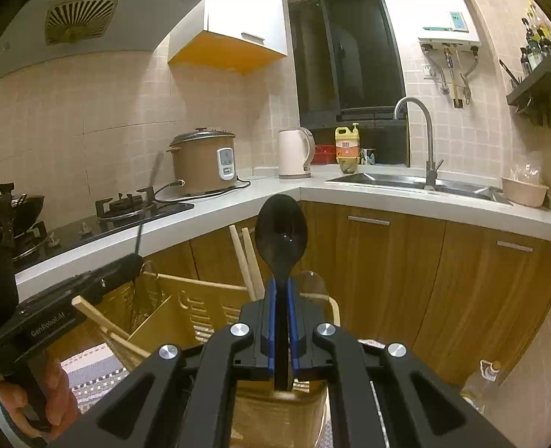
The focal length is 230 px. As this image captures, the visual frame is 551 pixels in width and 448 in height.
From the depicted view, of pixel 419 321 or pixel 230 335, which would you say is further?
pixel 419 321

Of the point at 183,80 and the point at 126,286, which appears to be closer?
the point at 126,286

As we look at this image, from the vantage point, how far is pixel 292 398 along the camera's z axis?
0.071 meters

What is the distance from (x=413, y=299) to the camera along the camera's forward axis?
0.644 metres

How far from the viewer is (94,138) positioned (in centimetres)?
70.3

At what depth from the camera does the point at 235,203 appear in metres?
0.621

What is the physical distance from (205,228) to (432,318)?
78.4 cm

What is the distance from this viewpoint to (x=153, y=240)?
0.444 m

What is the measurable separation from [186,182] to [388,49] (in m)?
1.288

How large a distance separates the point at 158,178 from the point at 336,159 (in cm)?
100.0

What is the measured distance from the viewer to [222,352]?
64 mm

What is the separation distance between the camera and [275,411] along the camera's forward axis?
7.8 cm

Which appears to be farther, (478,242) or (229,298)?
(478,242)

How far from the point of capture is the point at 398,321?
2.292 ft

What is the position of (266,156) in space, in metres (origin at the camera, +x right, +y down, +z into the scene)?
(-0.053, -0.401, 1.331)

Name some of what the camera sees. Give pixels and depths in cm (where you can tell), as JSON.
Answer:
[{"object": "black plastic spoon", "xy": [281, 230], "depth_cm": 12.4}, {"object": "striped woven mat", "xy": [93, 364]}, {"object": "wooden cabinet fronts", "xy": [413, 285], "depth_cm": 63.4}, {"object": "tan slotted plastic utensil basket", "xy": [194, 315], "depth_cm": 17.6}]

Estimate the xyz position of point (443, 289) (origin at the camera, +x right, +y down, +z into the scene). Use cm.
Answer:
(53.3, 20.7, 56.3)

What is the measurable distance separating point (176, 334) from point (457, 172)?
126.2cm
